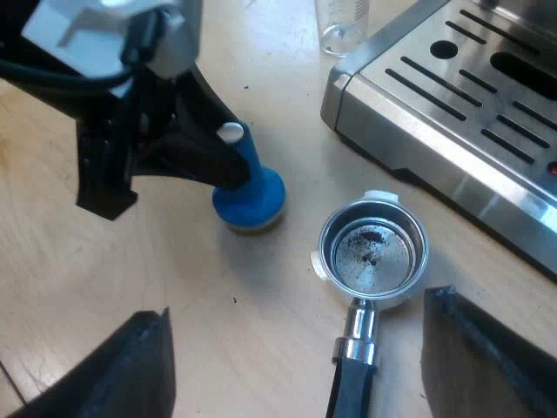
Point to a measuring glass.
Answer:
[342,26]

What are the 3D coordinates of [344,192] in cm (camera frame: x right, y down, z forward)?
(4.2, -1.9, 38.6)

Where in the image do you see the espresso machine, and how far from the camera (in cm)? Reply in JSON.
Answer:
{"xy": [461, 113], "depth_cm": 34.0}

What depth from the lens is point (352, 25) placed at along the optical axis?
0.432m

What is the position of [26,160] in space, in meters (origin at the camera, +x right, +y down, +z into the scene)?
(-0.210, -0.047, 0.433)

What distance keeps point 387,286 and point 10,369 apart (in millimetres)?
245

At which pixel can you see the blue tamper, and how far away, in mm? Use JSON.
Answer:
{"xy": [251, 196], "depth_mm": 351}

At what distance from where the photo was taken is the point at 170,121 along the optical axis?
10.48 inches

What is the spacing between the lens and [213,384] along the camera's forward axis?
32.5 cm

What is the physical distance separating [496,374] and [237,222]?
281 mm

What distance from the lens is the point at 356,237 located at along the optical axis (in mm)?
311

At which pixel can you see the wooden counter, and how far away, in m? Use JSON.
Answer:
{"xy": [104, 261], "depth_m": 0.377}

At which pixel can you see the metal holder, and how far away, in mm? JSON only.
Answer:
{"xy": [374, 252], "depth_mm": 308}

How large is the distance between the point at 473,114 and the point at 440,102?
0.074ft

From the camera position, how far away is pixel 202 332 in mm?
343

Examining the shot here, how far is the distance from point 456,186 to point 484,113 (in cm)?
5.0

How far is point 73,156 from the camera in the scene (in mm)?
431

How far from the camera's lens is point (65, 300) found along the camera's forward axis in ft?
1.197

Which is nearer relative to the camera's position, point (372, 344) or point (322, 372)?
point (372, 344)

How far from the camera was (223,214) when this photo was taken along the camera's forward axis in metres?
0.358

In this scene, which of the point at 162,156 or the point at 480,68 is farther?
the point at 480,68

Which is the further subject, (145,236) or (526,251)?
(145,236)
